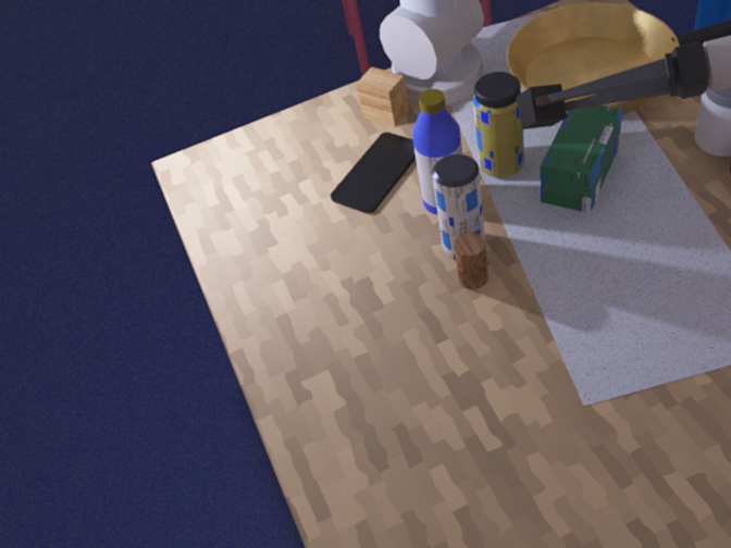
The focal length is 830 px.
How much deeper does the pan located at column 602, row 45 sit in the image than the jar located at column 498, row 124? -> 0.21 m
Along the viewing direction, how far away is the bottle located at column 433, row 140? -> 0.98 m
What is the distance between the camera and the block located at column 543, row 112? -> 0.81 m
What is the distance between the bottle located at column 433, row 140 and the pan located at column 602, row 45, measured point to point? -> 0.42 m
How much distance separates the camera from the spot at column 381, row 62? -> 2.70 m
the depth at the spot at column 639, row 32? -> 1.21 m
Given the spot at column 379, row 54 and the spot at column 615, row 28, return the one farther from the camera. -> The spot at column 379, row 54
